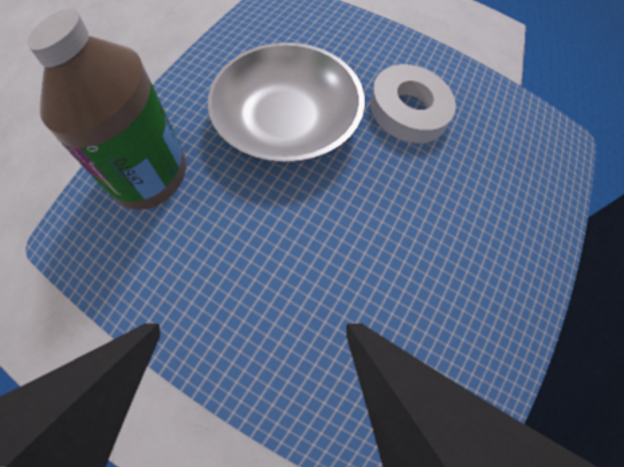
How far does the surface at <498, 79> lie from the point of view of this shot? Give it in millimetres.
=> 327 mm
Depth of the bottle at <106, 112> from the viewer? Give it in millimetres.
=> 166 mm
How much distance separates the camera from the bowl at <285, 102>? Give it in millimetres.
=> 296 mm
